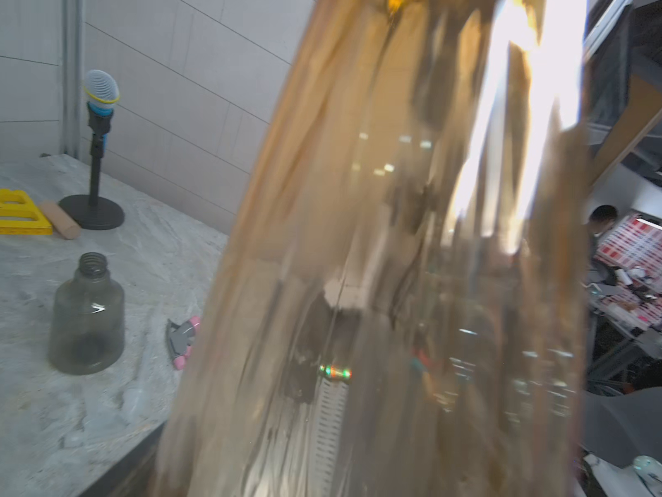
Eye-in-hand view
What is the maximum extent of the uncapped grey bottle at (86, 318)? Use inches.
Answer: 6.1 inches.
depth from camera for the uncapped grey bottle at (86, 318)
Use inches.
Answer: 13.9 inches.
